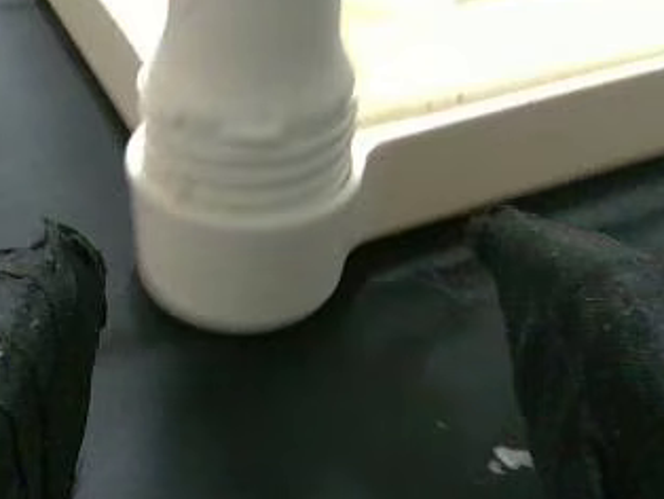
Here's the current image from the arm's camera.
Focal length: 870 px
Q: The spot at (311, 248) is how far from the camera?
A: 8 in
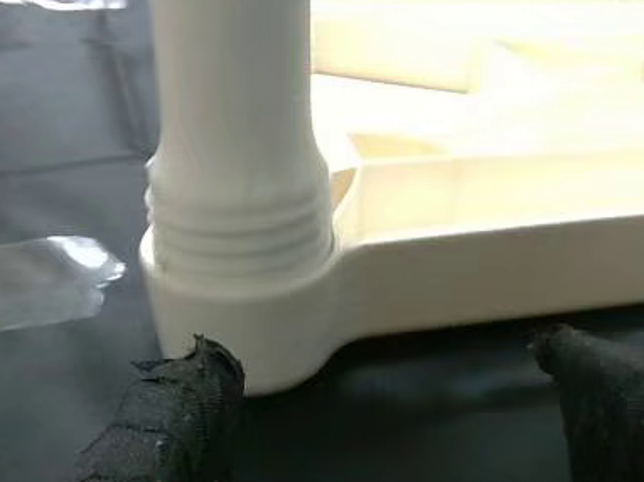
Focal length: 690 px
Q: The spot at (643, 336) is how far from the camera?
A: 8 in
